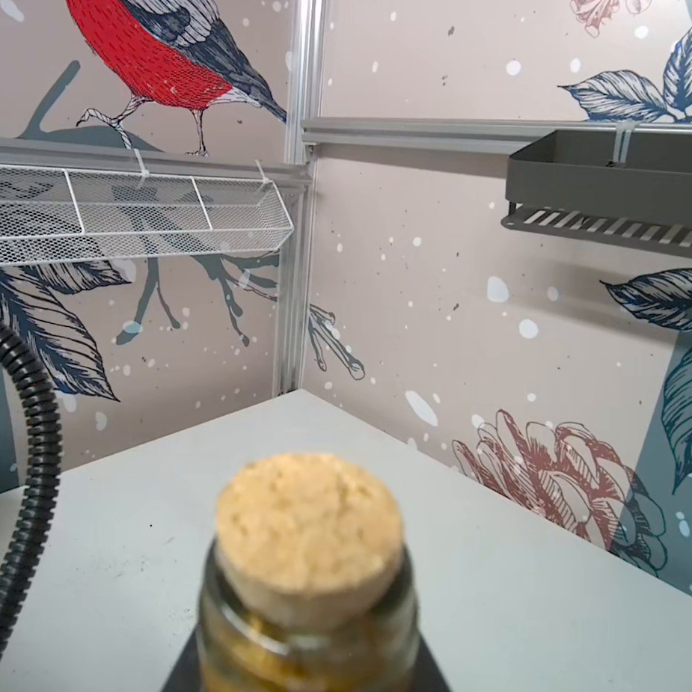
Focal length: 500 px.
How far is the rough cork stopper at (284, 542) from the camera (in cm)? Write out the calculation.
Physical size ≈ 2.3 cm
Opposite edges: (218, 542), (402, 542)
Size in pixels = 402 − 218 = 184 px
Distance = focal length × physical size / size in pixels = 500 × 2.3 / 184 = 6.2 cm
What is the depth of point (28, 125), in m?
0.569
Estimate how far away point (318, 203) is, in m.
0.846
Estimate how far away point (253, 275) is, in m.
0.848
